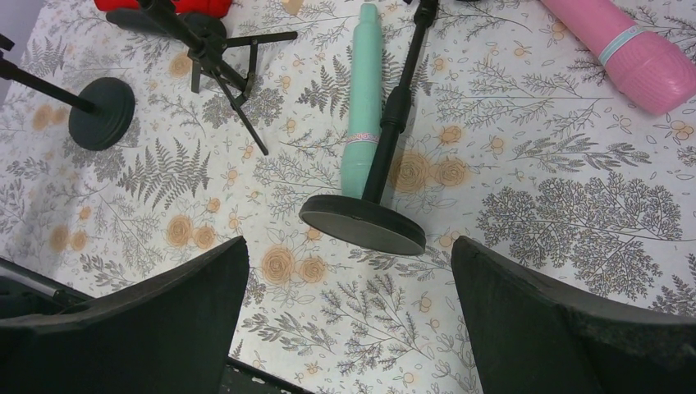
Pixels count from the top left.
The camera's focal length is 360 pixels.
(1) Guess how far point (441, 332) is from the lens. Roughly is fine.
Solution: 32 centimeters
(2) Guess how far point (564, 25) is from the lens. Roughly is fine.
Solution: 34 centimeters
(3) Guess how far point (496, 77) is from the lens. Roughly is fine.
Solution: 35 centimeters
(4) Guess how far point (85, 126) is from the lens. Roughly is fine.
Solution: 52 centimeters
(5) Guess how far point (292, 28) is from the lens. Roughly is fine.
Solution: 45 centimeters
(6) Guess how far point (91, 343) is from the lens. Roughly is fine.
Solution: 6 centimeters
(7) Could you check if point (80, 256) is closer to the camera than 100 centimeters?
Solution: Yes
